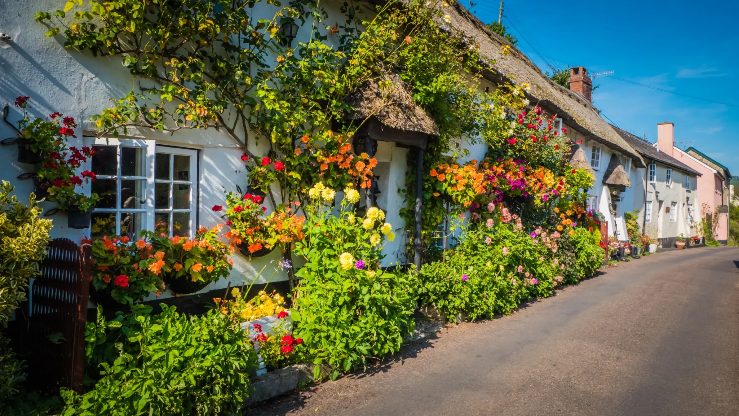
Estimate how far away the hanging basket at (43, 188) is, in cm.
391.4
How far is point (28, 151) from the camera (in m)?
3.844
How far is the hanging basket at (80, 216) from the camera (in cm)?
404.7
